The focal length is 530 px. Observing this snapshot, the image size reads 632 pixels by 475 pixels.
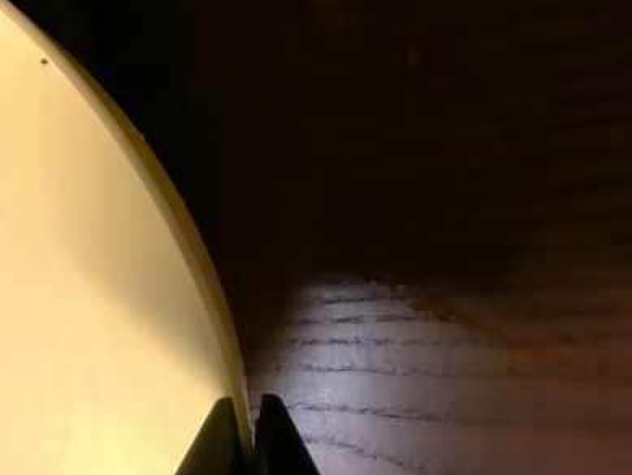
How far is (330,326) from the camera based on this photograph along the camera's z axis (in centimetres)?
11.8

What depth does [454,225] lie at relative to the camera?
10.9 centimetres

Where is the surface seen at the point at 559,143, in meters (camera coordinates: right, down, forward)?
(0.044, -0.017, 0.103)

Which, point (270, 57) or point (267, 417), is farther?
point (270, 57)

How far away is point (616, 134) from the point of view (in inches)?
3.99

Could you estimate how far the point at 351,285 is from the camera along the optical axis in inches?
4.51

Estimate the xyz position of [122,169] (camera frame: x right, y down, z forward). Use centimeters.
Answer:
(-3.5, -1.2, 9.2)

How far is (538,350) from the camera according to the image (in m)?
0.114

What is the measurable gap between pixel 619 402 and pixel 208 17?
11.3 cm

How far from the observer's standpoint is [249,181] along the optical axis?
0.111m

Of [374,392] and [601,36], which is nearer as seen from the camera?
[601,36]

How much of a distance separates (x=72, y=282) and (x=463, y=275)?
7.9 cm

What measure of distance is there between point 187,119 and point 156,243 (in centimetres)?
2.9

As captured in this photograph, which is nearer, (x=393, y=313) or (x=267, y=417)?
(x=267, y=417)

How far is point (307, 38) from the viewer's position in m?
0.102

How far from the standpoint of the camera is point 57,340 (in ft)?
0.340

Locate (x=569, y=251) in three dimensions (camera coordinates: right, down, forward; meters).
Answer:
(0.048, 0.003, 0.108)

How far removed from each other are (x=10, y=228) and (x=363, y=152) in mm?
72

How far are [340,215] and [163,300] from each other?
0.130 ft

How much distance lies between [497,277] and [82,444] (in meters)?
0.095

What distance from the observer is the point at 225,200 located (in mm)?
112
